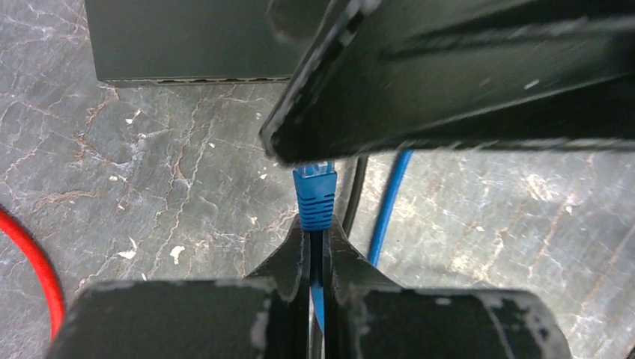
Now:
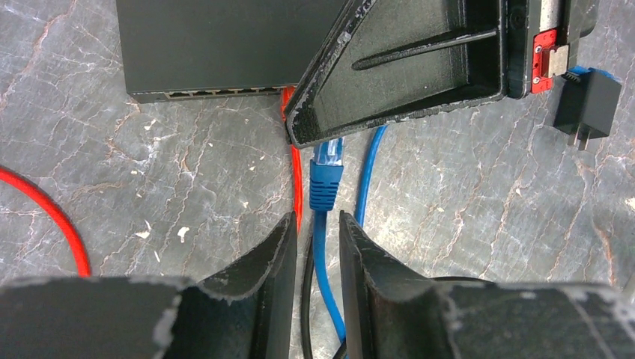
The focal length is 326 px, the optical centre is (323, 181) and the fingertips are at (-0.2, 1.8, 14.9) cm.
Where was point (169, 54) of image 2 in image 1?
[156, 24]
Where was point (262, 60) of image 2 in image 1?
[284, 39]
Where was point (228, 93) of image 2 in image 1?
[235, 81]
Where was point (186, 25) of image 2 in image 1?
out of view
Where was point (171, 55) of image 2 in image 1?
[159, 26]
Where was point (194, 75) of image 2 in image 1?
[190, 57]
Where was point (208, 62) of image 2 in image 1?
[210, 39]
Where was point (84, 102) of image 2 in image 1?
[41, 82]
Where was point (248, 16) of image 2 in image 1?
out of view
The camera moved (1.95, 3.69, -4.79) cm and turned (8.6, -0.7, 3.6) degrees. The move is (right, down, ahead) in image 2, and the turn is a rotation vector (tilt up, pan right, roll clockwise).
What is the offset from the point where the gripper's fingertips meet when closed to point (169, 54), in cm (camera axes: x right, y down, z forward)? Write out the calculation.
Same point in image 1: (156, 24)
Lens distortion: small
Without the rotation = (156, 24) rotated by (-8.6, 0.7, -3.6) degrees = (163, 91)
Parallax in y = 91 - 54 = 37 px
Pixels from centre = 91 - 181 = -90 px
Depth = (focal length * move down - pixels from centre * move ahead) / parallax = (326 * 3.69 - (-90) * (-4.79)) / 37 = (1202.94 - 431.1) / 37 = 771.84 / 37 = 20.9 cm
Right of the camera = (x - centre x) * depth / focal length = (169 - 323) * 20.9 / 326 = -9.9 cm
Down from the camera = (y - centre y) * depth / focal length = (54 - 181) * 20.9 / 326 = -8.1 cm
From the fingertips = (right, down, depth) - fingertips = (-9.9, -8.1, 20.9) - (-0.2, 1.8, 14.9) = (-9.7, -9.9, 6.0) cm
Between the fingers? no
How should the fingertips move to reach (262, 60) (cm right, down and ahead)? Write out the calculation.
Same point in image 1: (284, 39)
Lens distortion: small
Without the rotation = (284, 39) rotated by (-8.6, 0.7, -3.6) degrees = (283, 97)
Parallax in y = 97 - 60 = 37 px
Pixels from centre = 97 - 181 = -84 px
Depth = (focal length * move down - pixels from centre * move ahead) / parallax = (326 * 3.69 - (-84) * (-4.79)) / 37 = (1202.94 - 402.36) / 37 = 800.58 / 37 = 21.6 cm
Right of the camera = (x - centre x) * depth / focal length = (262 - 323) * 21.6 / 326 = -4.0 cm
Down from the camera = (y - centre y) * depth / focal length = (60 - 181) * 21.6 / 326 = -8.0 cm
From the fingertips = (right, down, depth) - fingertips = (-4.0, -8.0, 21.6) - (-0.2, 1.8, 14.9) = (-3.8, -9.8, 6.7) cm
Between the fingers? no
